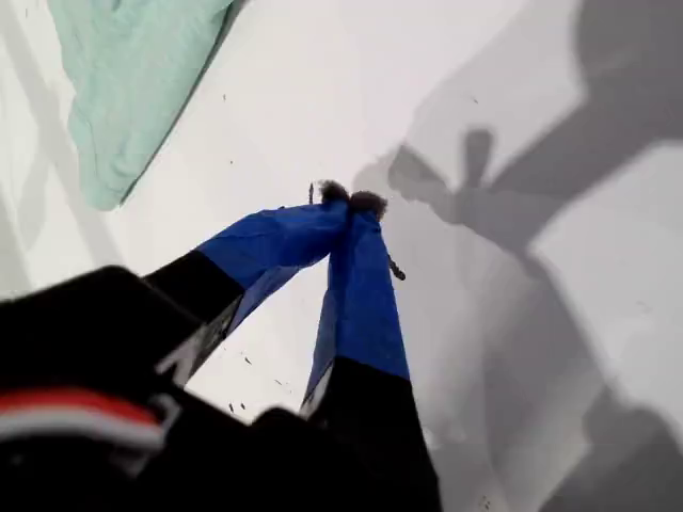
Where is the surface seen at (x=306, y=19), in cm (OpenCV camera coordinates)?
(-1.2, -9.4, 20.9)

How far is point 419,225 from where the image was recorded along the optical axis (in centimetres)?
18.8

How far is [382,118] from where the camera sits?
0.630 ft

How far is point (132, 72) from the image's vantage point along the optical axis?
0.294 metres

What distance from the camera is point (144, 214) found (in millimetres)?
316

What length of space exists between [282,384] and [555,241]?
0.478 ft

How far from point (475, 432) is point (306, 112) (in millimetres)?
140

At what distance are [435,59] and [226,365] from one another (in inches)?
7.34

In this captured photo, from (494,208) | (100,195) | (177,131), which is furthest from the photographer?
(100,195)

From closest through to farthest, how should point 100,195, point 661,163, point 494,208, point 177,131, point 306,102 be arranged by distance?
point 661,163
point 494,208
point 306,102
point 177,131
point 100,195

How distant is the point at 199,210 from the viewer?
277mm

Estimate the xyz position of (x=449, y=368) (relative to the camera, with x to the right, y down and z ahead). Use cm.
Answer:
(4.0, 4.1, 18.9)

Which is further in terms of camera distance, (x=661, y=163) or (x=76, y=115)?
(x=76, y=115)

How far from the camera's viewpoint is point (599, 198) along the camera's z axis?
149mm

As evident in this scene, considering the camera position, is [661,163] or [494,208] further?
[494,208]

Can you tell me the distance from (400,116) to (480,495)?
0.138 metres

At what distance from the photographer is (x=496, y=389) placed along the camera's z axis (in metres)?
0.178

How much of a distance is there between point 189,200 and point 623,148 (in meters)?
0.210

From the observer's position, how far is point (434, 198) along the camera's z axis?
183mm

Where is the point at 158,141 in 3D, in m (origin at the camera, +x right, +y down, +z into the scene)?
(-0.099, -0.063, 0.290)

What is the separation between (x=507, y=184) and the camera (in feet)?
0.543

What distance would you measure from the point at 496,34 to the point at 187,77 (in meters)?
0.159

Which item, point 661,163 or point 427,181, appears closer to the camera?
point 661,163
